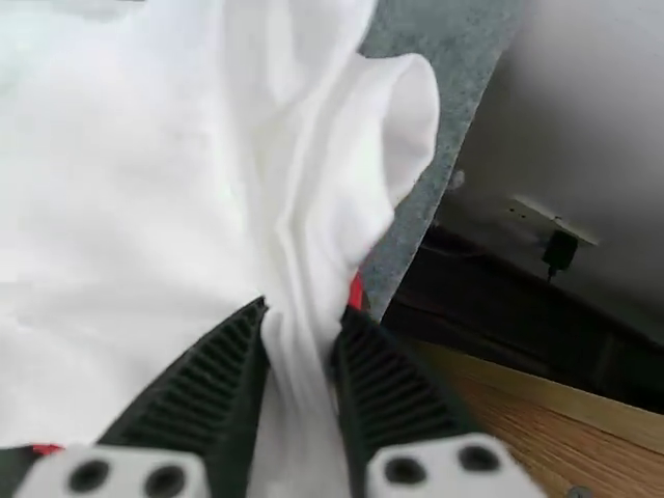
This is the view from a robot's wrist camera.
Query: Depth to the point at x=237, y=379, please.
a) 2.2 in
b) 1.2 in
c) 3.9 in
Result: c)
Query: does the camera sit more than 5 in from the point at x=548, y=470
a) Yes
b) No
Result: a)
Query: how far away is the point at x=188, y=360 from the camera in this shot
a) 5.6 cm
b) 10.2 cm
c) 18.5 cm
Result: b)
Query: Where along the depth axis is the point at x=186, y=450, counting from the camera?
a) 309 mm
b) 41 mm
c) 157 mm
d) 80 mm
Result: d)
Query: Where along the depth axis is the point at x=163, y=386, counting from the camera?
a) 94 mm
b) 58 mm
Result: a)
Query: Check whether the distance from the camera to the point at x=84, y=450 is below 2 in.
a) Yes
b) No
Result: b)
